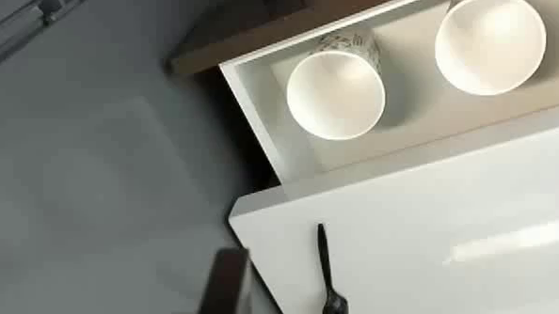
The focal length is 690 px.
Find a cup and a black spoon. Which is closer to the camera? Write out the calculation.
Cup: pixel (489, 47), depth ≈ 59.8 cm
Black spoon: pixel (334, 312), depth ≈ 70.8 cm
Depths: 59.8 < 70.8
Closer to the camera: cup
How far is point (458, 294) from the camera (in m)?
0.674
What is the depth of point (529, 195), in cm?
59.8
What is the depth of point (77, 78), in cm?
53.5
